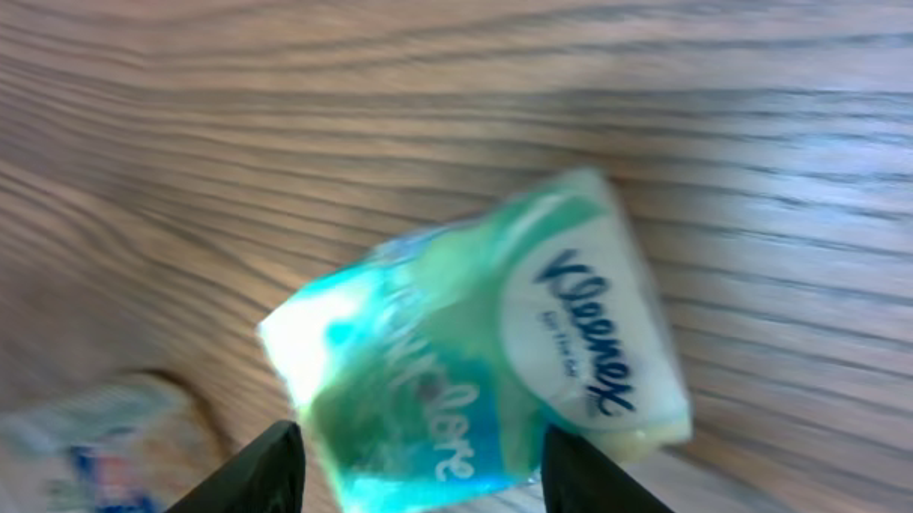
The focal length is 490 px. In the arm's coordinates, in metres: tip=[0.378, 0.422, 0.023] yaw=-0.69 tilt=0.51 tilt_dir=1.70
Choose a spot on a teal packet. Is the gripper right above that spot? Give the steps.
Teal packet: pixel (483, 336)
Going straight down, the gripper lands at: (426, 448)
Gap right in the picture ≈ 0.012 m
Gap up in the picture ≈ 0.024 m
Picture right, in the arm's axes = (cos(yaw), sin(yaw)) = (cos(-0.69), sin(-0.69)) = (0.771, -0.637)
Picture up, in the arm's axes = (-sin(yaw), cos(yaw)) = (0.637, 0.771)
Move = gap right × picture right + gap up × picture up = 0.012 × (0.771, -0.637) + 0.024 × (0.637, 0.771) = (0.025, 0.011) m
Goal = tip + move = (0.378, 0.422) + (0.025, 0.011) = (0.403, 0.433) m
Length of the move = √(0.025² + 0.011²) = 0.027 m
Lined up (within 0.02 m)? 0.027 ≥ 0.02, so no
